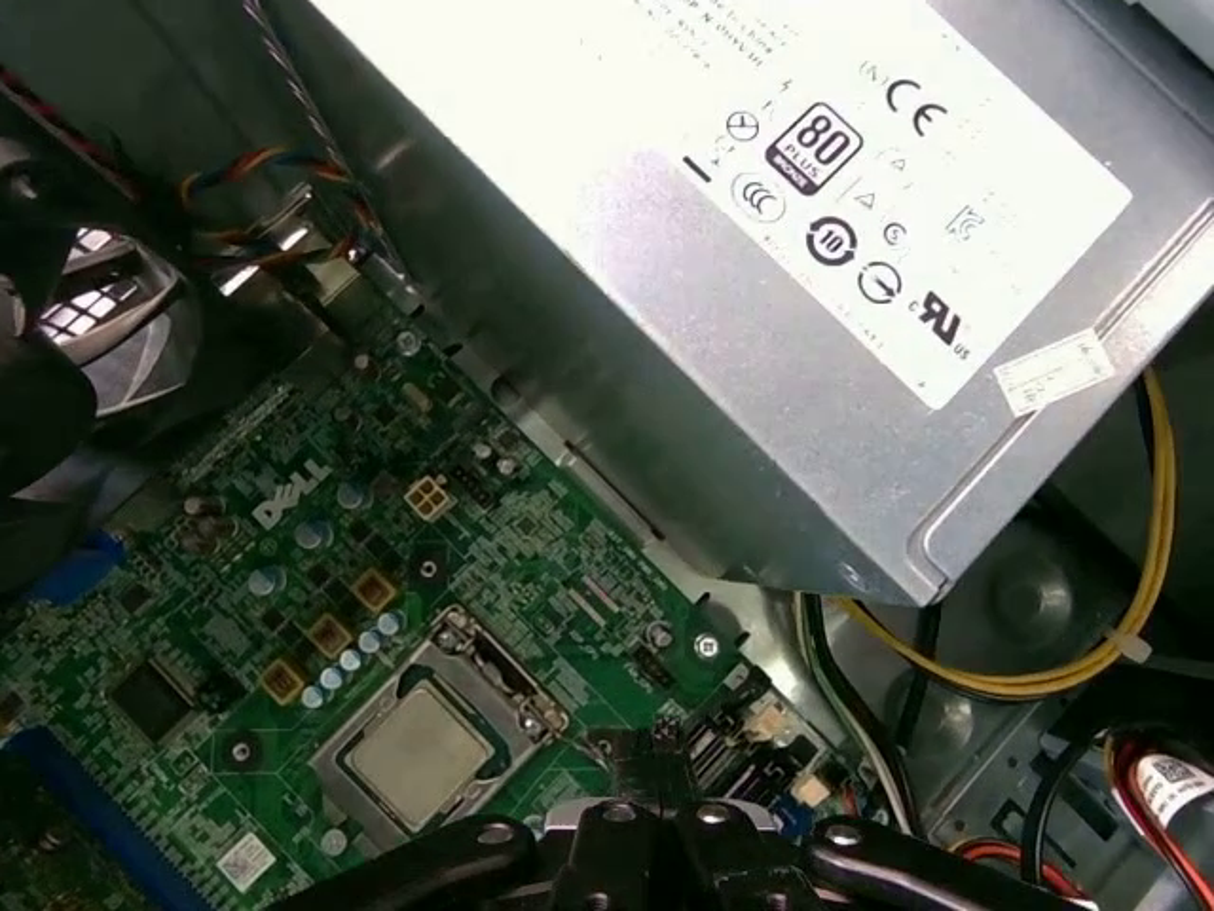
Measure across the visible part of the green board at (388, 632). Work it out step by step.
Physical size ≈ 15.9 cm
Edge pixels: (163, 849), (558, 469)
Apparent size = √((558 − 163)² + (849 − 469)²) = 548 px
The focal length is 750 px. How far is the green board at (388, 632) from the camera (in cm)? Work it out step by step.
Depth = focal length × physical size / apparent size = 750 × 15.9 / 548 = 21.8 cm
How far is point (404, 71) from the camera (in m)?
0.10
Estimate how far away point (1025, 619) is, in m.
0.25
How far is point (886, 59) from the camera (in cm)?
10.2
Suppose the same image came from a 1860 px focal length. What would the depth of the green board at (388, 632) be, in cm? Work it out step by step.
Depth = focal length × physical size / apparent size = 1860 × 15.9 / 548 = 54.0 cm
